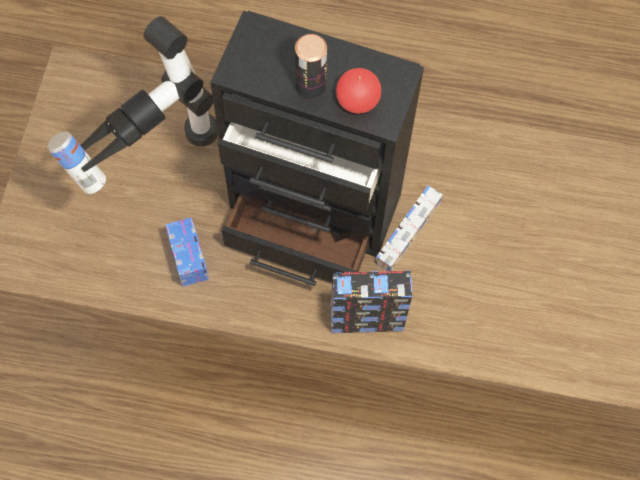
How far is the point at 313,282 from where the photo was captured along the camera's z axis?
233.8 cm

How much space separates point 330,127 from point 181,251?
0.551m

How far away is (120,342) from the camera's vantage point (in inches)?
127.00

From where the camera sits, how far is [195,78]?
7.181 ft

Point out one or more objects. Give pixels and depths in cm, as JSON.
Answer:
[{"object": "can", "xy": [75, 162], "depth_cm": 215.6}]

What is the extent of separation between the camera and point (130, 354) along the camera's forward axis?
3.212 metres

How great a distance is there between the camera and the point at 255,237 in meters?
2.336

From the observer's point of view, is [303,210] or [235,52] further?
[303,210]

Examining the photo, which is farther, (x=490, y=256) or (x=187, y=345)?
(x=187, y=345)

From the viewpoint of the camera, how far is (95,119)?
100.67 inches

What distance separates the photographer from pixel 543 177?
2511mm

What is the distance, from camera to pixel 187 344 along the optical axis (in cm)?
322.5

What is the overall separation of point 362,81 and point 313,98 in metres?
0.105

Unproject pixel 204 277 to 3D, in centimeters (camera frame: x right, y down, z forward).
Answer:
(-24.8, 8.1, 239.0)

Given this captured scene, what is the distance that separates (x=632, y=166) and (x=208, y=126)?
0.963m

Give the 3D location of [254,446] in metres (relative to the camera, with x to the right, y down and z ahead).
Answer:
(-0.183, 0.577, 3.113)

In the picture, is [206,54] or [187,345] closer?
[187,345]

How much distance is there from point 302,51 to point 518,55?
191.4 centimetres
